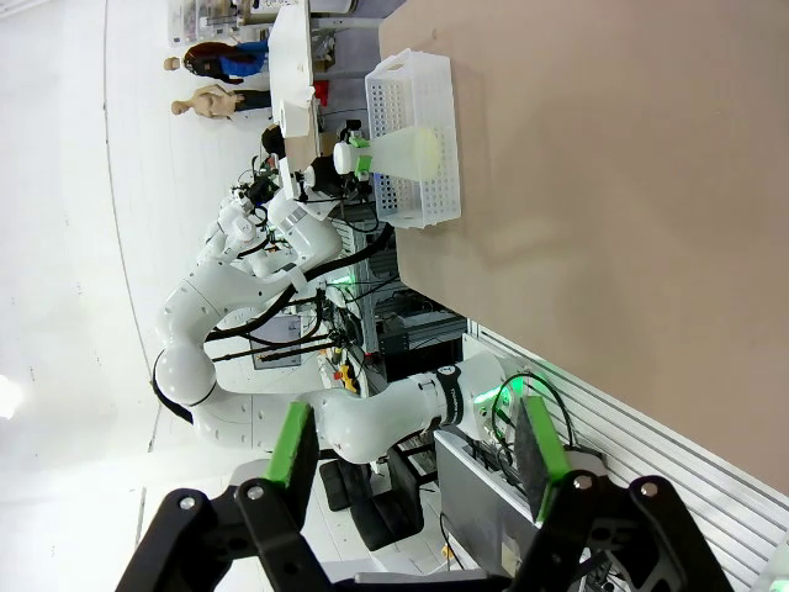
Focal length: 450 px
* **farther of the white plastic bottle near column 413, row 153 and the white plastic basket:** The white plastic basket.
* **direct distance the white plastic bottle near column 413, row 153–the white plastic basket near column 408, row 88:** 8.3 inches.
